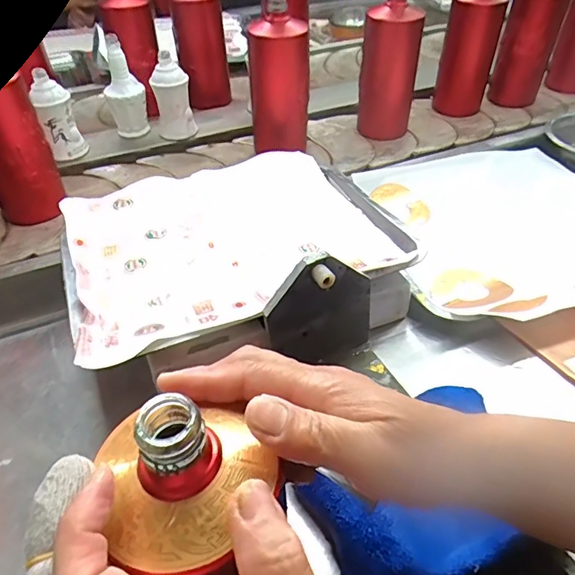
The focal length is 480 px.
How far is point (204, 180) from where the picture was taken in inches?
24.70

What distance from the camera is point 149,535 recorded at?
183 millimetres

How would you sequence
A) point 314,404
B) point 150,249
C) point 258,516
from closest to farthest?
point 258,516, point 314,404, point 150,249

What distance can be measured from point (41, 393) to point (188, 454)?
1.150ft

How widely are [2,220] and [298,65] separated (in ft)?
1.46

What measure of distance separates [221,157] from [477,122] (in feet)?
1.43

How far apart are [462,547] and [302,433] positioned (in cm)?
18.6

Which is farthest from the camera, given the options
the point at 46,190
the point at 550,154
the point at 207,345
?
the point at 550,154

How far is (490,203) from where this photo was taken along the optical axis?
28.54 inches

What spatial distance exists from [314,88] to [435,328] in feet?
2.38

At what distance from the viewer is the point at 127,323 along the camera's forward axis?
448mm

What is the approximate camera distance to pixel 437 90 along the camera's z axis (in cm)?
88.8

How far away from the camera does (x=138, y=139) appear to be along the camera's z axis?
77.3 centimetres

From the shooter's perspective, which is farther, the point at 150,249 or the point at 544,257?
the point at 544,257

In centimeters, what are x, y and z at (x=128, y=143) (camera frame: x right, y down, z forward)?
(-25.4, -23.0, 77.4)

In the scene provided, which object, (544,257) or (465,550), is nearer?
(465,550)

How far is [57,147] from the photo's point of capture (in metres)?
0.71

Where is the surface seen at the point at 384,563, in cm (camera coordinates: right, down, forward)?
(5.7, 16.4, 28.8)

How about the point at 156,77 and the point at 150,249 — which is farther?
the point at 156,77

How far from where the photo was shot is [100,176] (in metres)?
0.71

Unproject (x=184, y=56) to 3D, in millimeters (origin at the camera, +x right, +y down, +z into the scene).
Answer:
(-184, -413, 867)

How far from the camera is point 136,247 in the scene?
1.767ft

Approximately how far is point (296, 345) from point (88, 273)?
0.23 meters
